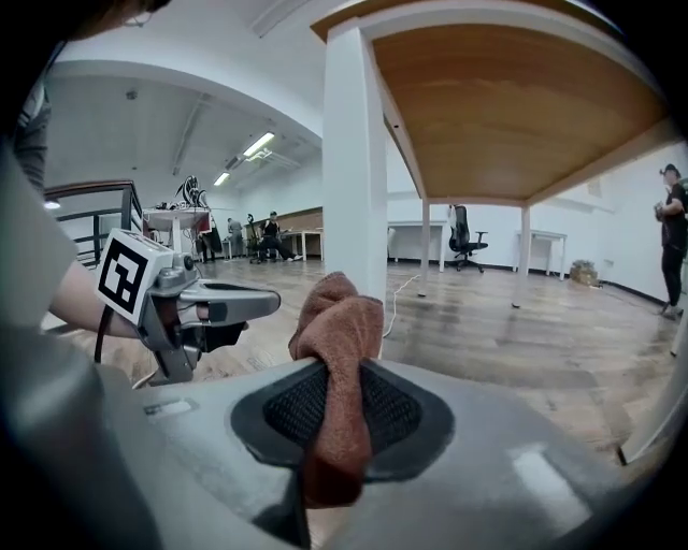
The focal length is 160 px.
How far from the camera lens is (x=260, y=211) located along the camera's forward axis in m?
5.254

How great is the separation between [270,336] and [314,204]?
4135mm

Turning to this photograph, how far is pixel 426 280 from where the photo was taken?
1114 millimetres

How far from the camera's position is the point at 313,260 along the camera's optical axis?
12.229ft

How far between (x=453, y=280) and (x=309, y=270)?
1875 millimetres

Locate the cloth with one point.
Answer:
(338, 353)

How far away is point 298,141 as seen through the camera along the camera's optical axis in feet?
10.697

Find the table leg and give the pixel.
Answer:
(356, 161)

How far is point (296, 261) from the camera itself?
3510mm

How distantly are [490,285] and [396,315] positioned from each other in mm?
1369

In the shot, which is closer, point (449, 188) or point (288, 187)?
point (449, 188)

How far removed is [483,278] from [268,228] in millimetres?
4229

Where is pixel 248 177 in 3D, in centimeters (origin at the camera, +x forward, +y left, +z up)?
(502.1, 368.5, 379.1)

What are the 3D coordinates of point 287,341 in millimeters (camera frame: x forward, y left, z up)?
(602, 234, -254)

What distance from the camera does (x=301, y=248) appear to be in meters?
4.708

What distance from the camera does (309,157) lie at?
12.464 ft

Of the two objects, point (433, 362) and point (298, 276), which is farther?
point (298, 276)

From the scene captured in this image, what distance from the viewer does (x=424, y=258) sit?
3.566 feet

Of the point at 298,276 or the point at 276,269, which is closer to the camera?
the point at 298,276
